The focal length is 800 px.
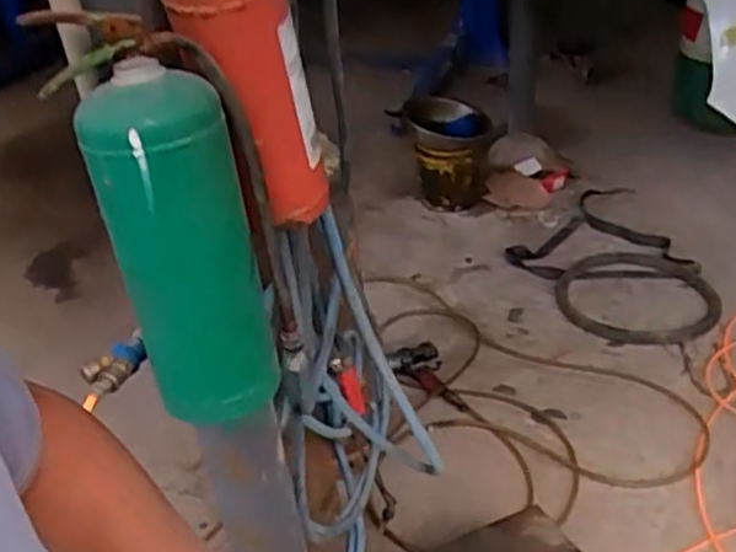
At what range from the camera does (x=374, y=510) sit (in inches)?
75.80

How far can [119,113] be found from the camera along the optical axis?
692 mm

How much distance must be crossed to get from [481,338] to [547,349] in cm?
22.3

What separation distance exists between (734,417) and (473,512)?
0.734 m

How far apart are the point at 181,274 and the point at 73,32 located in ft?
0.778

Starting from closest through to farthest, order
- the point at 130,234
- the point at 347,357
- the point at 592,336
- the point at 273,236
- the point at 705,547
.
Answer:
the point at 130,234, the point at 273,236, the point at 347,357, the point at 705,547, the point at 592,336

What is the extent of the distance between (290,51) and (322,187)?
5.91 inches

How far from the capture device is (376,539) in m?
1.896

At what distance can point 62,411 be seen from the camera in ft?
1.575

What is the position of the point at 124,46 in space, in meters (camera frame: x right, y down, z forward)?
(-0.207, -0.196, 0.686)

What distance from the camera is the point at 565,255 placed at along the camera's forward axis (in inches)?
112.22

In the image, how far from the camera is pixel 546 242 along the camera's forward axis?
2.917 meters

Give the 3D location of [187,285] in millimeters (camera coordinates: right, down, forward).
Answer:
(-165, 9, 730)

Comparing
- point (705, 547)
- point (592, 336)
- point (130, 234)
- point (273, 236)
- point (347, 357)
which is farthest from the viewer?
point (592, 336)

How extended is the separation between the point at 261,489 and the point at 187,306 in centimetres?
44.2

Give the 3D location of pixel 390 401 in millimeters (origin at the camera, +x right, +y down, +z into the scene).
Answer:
(45, 253, 1606)

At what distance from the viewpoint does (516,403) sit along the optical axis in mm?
2223

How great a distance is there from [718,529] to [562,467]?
1.264 ft

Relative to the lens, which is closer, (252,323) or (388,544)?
(252,323)

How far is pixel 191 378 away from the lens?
786 mm

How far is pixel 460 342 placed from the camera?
254.3 centimetres

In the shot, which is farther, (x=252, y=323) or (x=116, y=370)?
(x=116, y=370)

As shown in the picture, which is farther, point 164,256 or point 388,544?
point 388,544
